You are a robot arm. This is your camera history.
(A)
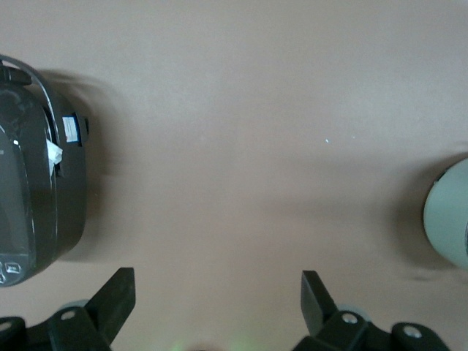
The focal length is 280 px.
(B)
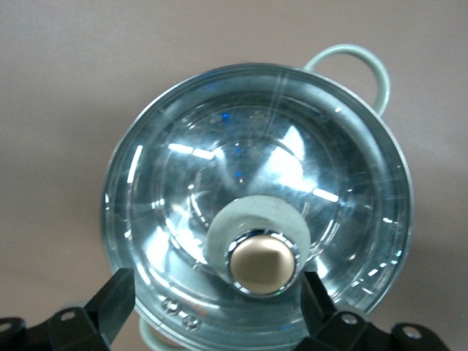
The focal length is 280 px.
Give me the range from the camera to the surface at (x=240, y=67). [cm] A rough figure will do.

Roughly 19 cm from the viewpoint.

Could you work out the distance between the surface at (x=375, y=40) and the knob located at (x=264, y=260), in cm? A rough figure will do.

They're about 29 cm apart.

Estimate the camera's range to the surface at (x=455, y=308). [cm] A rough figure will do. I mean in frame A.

It's about 66 cm away.

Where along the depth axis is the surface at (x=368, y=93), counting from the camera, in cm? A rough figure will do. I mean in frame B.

It's roughly 33 cm from the lens.

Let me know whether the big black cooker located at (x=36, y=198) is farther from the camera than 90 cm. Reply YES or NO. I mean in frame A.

NO

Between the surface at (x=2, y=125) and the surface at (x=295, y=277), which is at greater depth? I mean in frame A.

It's the surface at (x=295, y=277).

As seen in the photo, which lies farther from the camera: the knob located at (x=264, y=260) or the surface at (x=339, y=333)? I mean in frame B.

Farther: the knob located at (x=264, y=260)

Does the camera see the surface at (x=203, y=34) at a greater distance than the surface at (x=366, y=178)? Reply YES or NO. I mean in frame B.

YES

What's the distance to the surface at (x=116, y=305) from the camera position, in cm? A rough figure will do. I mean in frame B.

That's 13 cm.

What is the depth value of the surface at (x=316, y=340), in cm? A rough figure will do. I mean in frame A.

Estimated at 9 cm.

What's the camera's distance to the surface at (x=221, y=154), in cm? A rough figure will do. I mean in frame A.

Close to 60 cm.

